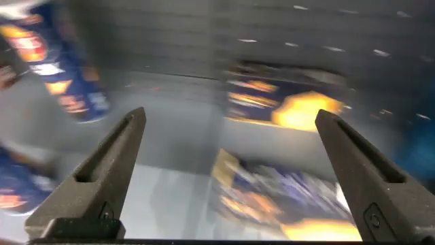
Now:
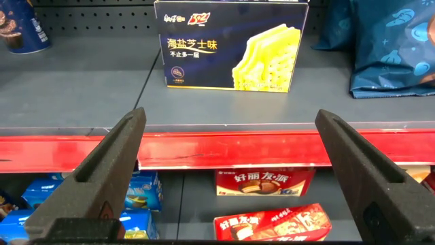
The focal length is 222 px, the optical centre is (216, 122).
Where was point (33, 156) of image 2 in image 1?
out of view
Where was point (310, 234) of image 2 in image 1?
out of view
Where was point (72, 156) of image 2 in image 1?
out of view
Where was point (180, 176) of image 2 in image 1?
hidden
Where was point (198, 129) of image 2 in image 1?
out of view
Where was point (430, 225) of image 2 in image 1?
on the gripper
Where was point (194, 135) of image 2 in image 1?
out of view
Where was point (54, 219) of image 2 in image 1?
on the gripper
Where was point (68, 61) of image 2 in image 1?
hidden
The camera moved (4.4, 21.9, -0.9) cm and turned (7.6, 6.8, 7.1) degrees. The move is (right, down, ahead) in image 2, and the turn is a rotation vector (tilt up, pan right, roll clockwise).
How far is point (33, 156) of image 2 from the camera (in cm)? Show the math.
Match in image 1: out of view, so can't triangulate
Estimated depth ≈ 24.6 cm
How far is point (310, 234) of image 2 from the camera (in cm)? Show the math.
Match in image 1: out of view, so can't triangulate
Estimated depth ≈ 48.4 cm
